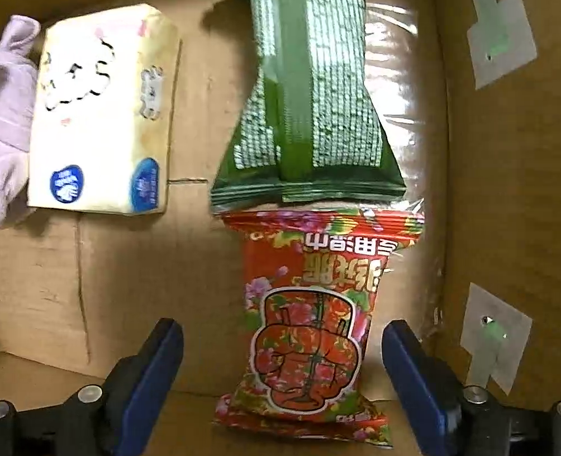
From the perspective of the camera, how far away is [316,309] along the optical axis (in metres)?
0.134

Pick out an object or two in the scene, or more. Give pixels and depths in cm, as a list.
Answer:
- red snack bag [310, 326]: 13.5 cm
- green snack bag [310, 77]: 11.0 cm
- yellow tissue pack [101, 109]: 12.1 cm

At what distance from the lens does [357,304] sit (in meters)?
0.130

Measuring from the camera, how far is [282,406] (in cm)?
14.0

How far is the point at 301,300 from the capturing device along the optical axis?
0.135 metres

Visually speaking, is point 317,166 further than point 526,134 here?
Yes

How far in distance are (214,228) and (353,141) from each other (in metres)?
0.079

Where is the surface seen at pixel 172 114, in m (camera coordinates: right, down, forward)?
(-0.054, -0.057, 0.161)

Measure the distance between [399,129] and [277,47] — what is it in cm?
7.5

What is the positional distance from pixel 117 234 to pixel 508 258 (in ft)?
0.595

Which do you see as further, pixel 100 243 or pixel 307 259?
pixel 100 243

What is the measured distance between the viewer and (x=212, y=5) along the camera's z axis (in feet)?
0.506

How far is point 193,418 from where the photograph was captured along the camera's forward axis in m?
0.155

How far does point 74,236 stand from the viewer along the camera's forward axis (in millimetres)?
172

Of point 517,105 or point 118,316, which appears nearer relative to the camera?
point 517,105

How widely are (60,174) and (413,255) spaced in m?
0.167

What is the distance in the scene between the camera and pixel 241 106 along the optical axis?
0.522 ft

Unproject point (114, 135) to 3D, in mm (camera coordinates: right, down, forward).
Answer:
(-67, -37, 123)
